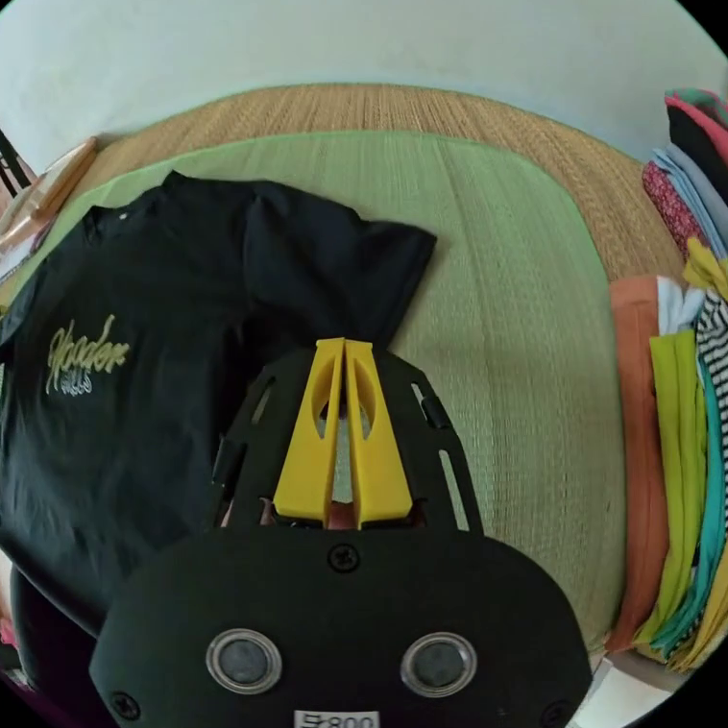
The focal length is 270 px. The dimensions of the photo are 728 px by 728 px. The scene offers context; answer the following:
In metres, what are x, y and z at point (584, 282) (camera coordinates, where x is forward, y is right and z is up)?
(0.300, 0.315, 0.109)

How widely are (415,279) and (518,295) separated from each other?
0.426 ft

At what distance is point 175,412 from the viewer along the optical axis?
0.242 meters

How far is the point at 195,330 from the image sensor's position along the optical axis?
26.6 cm

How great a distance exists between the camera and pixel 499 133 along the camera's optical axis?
0.399 m

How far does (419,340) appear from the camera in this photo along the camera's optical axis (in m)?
0.273

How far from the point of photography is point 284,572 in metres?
0.043

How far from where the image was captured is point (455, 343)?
0.897ft

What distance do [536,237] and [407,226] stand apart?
0.195m

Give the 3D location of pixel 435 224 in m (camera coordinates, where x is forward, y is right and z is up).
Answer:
(0.316, 0.095, 0.179)

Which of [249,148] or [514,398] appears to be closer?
[514,398]

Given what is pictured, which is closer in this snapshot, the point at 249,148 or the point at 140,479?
the point at 140,479

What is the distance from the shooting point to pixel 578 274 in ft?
0.994

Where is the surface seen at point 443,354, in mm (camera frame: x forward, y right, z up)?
(270, 81, 9)

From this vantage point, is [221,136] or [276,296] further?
[221,136]

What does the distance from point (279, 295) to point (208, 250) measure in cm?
13.6

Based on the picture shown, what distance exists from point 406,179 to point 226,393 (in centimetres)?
37.5

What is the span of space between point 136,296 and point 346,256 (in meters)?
0.297

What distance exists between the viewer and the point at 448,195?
13.06 inches

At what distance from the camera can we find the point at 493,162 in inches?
14.25

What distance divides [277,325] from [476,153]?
0.456 m
